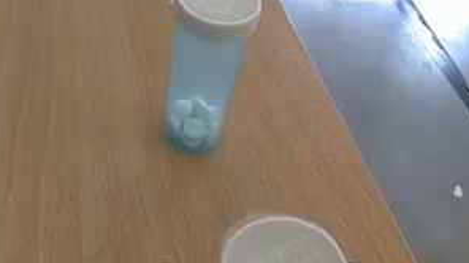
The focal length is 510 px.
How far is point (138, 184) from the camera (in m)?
0.18
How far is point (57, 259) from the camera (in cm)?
15.6
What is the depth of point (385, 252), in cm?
18.0
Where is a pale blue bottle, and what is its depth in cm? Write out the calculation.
Position in the image: (217, 2)
Edge pixels: (172, 51), (238, 72)
Size in pixels = sqrt((238 - 172)^2 + (72 - 51)^2) = 69 px
Actual size: about 2.2 cm
Depth = focal length * actual size / size in pixels = 510 * 2.2 / 69 = 16.3 cm
